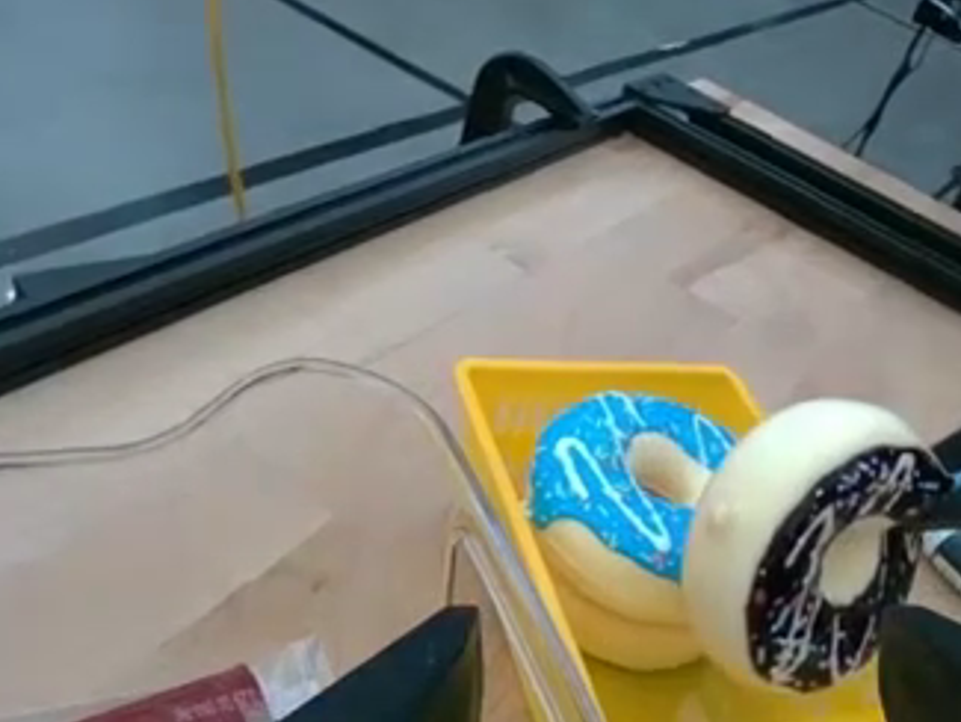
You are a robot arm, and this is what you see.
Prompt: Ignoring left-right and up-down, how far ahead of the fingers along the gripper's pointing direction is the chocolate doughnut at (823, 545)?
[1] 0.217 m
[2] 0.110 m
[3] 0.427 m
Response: 2

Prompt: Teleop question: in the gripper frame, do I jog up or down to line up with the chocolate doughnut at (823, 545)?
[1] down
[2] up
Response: 1

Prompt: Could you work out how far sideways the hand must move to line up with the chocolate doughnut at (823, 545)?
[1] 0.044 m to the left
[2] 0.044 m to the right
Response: 2

